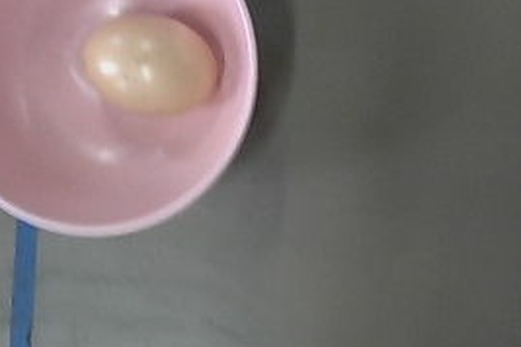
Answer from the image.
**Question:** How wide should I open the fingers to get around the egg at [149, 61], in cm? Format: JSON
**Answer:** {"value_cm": 5.9}

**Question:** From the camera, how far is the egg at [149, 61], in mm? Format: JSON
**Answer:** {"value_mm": 377}

